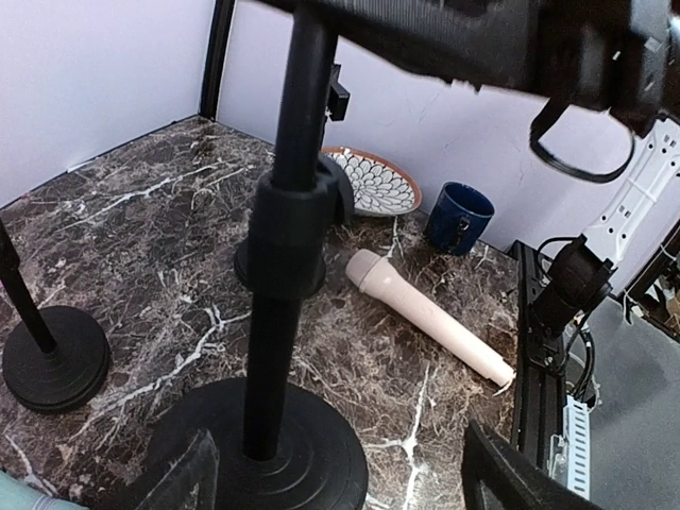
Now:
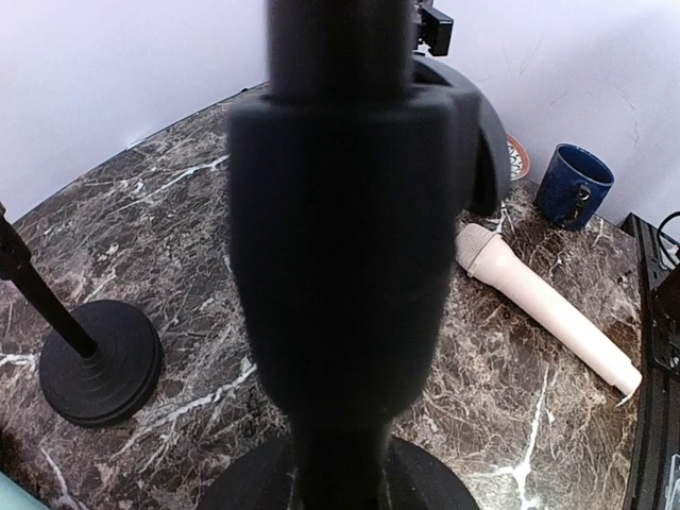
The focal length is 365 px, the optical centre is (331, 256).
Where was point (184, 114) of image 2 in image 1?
[119, 142]
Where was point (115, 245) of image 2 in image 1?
[63, 260]
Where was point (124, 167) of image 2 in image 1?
[67, 189]
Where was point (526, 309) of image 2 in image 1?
[409, 318]
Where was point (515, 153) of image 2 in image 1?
[410, 189]
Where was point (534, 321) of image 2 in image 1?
[417, 328]
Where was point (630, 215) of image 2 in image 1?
[516, 242]
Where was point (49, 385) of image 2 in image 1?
[13, 377]
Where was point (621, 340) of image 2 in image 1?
[497, 344]
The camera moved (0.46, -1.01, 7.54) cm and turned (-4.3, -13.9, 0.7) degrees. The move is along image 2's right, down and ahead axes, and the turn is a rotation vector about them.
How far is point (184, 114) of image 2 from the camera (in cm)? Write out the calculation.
In image 1: (119, 142)
Lens distortion: too large to triangulate
Depth by eye: about 56.1 cm
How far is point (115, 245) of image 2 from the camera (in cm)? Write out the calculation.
In image 1: (63, 260)
Lens distortion: too large to triangulate
Depth by eye: about 33.4 cm
